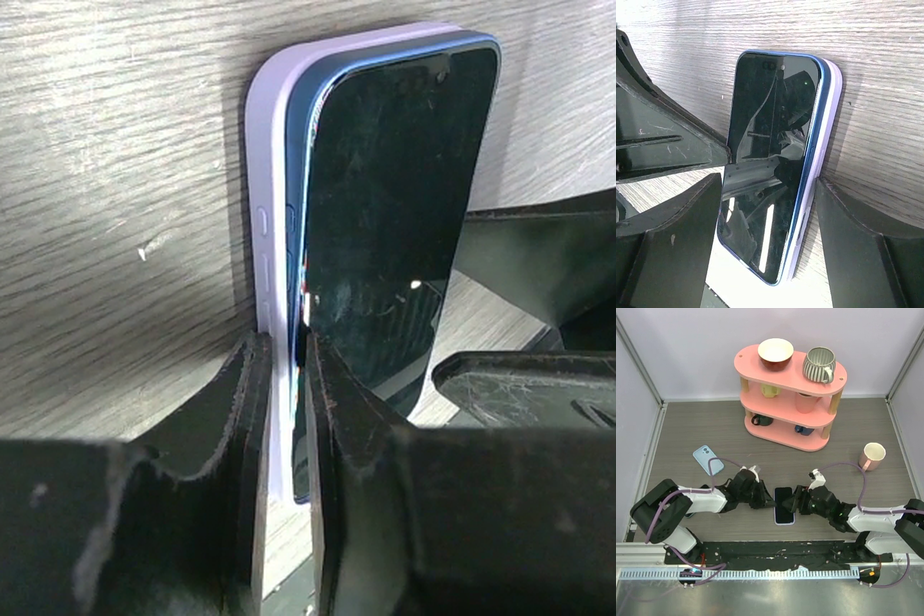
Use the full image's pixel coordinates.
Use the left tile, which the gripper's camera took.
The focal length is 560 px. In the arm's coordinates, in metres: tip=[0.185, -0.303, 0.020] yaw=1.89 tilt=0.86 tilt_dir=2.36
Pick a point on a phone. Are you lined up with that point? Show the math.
Phone: at (391, 203)
Where the gripper would land if lowered straight down: (262, 329)
Error right in the picture ≈ 0.026 m
Error up in the picture ≈ 0.035 m
Picture right, in the arm's axes = (cos(yaw), sin(yaw)) = (cos(1.89), sin(1.89)) = (-0.314, 0.949)
Picture up, in the arm's axes = (-sin(yaw), cos(yaw)) = (-0.949, -0.314)
Move = error right * picture right + error up * picture up = 0.026 * (-0.314, 0.949) + 0.035 * (-0.949, -0.314) = (-0.041, 0.014) m
New position = tip + move = (0.185, -0.303) + (-0.041, 0.014) = (0.144, -0.289) m
Distance to move = sqrt((-0.041)^2 + 0.014^2) = 0.043 m
Lined up (within 0.02 m)? 0.043 >= 0.02, so no
